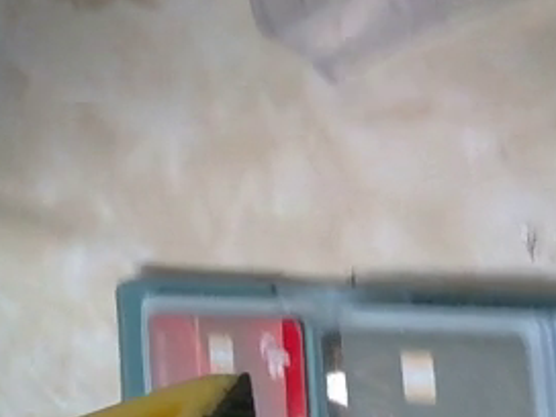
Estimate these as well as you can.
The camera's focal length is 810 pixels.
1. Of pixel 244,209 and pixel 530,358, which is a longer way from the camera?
pixel 244,209
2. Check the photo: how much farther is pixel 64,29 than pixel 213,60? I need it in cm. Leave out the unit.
3.8
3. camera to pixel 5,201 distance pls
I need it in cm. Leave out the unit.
30.1
